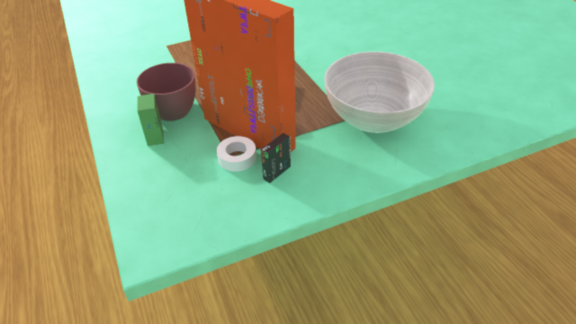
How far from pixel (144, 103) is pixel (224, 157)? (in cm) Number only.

15

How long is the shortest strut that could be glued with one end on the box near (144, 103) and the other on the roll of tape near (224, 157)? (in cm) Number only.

10

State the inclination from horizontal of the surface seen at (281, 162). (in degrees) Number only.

90

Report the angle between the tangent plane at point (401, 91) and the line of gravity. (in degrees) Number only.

39

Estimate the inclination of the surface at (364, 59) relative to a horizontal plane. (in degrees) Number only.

80

